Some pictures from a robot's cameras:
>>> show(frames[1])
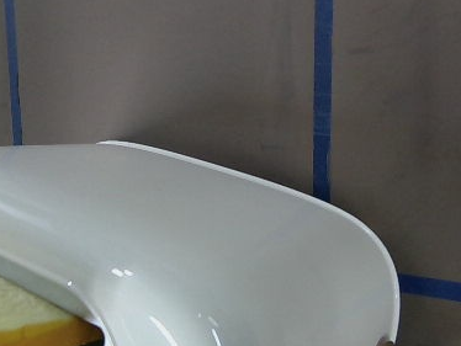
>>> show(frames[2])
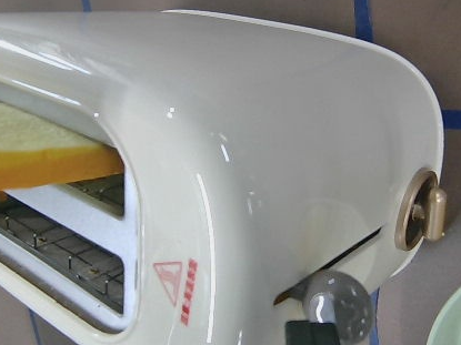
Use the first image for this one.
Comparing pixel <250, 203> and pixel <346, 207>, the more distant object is pixel <346, 207>.
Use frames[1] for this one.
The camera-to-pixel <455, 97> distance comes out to 0.27 meters.
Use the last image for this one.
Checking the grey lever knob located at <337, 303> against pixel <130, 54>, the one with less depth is the grey lever knob located at <337, 303>.
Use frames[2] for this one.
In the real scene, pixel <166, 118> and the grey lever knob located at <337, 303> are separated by 0.07 meters, point to point.
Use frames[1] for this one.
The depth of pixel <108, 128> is 0.38 meters.
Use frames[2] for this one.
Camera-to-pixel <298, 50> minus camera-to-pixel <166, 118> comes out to 0.07 meters.
